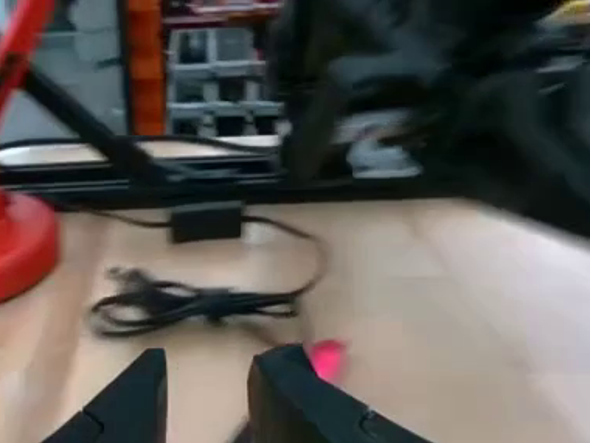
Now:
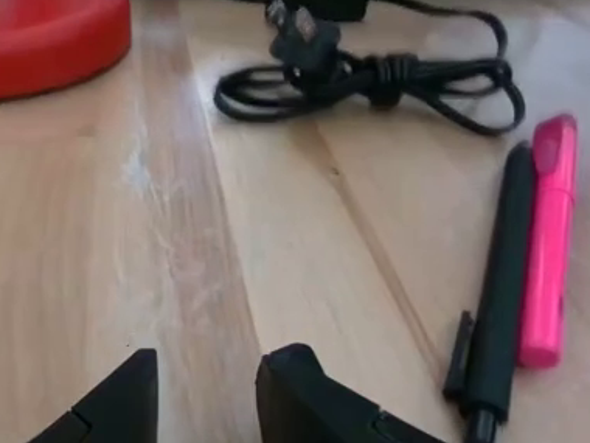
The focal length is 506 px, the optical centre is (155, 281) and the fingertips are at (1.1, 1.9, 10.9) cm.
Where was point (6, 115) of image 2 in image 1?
out of view
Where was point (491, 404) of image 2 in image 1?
out of view
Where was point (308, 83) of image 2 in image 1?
[155, 308]
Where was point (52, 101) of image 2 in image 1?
out of view
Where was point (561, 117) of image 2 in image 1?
[326, 341]
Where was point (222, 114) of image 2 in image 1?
[94, 330]
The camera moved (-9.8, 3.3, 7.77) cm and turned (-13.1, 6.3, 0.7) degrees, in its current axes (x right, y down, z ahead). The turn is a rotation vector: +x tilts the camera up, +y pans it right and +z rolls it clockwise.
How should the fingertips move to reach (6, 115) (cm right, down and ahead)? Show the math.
In image 1: out of view, so can't triangulate
Depth ≈ 21.9 cm
Right of the camera = (x - centre x) · depth / focal length = (6 - 155) · 21.9 / 506 = -6.4 cm
Down from the camera = (y - centre y) · depth / focal length = (115 - 281) · 21.9 / 506 = -7.2 cm
From the fingertips = (right, down, depth) - fingertips = (-6.4, -7.2, 21.9) - (1.1, 1.9, 10.9) = (-7.5, -9.1, 11.0) cm
Between the fingers? no
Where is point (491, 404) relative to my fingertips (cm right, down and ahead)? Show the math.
In image 1: out of view, so can't triangulate
Depth ≈ 11.2 cm
Right of the camera = (x - centre x) · depth / focal length = (491 - 155) · 11.2 / 506 = 7.4 cm
Down from the camera = (y - centre y) · depth / focal length = (404 - 281) · 11.2 / 506 = 2.7 cm
From the fingertips = (right, down, depth) - fingertips = (7.4, 2.7, 11.2) - (1.1, 1.9, 10.9) = (6.3, 0.8, 0.3) cm
Between the fingers? no
